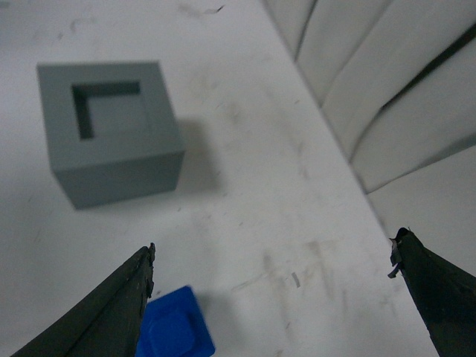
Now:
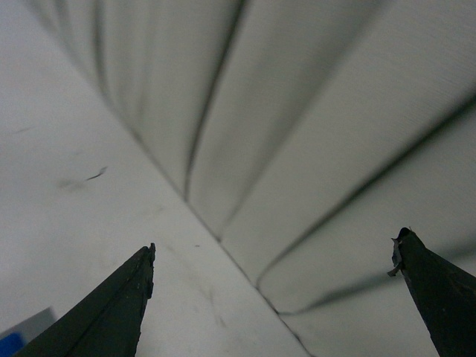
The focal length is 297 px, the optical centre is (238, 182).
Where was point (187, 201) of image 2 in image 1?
[296, 60]
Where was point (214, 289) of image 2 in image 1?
[304, 144]
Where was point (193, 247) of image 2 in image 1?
[292, 101]
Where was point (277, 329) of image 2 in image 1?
[360, 204]
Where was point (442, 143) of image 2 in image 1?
out of view
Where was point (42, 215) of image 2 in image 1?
[160, 26]
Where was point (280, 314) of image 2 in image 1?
[368, 190]
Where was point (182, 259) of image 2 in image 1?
[279, 107]
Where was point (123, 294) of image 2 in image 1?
on the gripper
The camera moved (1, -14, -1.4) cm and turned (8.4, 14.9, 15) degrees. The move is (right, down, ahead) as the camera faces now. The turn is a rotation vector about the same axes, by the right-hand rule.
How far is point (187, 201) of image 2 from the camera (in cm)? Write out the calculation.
In image 1: (296, 60)
Lens distortion: small
Corrected for the turn = (296, 60) rotated by (-8.4, -14.9, -15) degrees = (192, 108)
Disparity in y = 108 - 201 = -93 px
Pixels from centre = 108 - 182 = -74 px
Depth = (focal length · move down - pixels from centre · move ahead) / disparity = (297 · (-14) - (-74) · (-1.4)) / (-93) = (-4158 - 103.6) / (-93) = -4261.6 / (-93) = 45.8 cm
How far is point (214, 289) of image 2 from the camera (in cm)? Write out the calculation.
In image 1: (304, 144)
Lens distortion: small
Corrected for the turn = (304, 144) rotated by (-8.4, -14.9, -15) degrees = (220, 182)
Disparity in y = 182 - 289 = -107 px
Pixels from centre = 182 - 182 = 0 px
Depth = (focal length · move down - pixels from centre · move ahead) / disparity = (297 · (-14) - 0 · (-1.4)) / (-107) = (-4158 - 0) / (-107) = -4158 / (-107) = 38.9 cm
